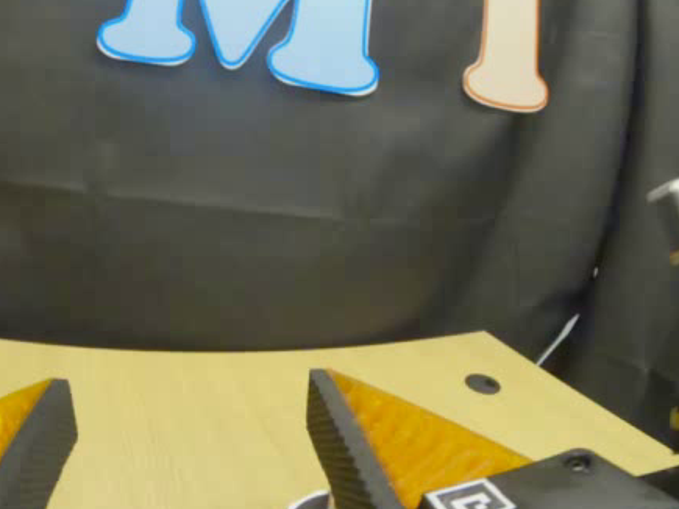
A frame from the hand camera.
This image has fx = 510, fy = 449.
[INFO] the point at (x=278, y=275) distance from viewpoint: 30.8 inches
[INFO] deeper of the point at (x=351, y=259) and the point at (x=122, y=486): The point at (x=351, y=259)
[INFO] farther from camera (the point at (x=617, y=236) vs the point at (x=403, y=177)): The point at (x=617, y=236)
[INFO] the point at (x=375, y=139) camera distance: 29.8 inches
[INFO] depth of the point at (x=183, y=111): 24.5 inches
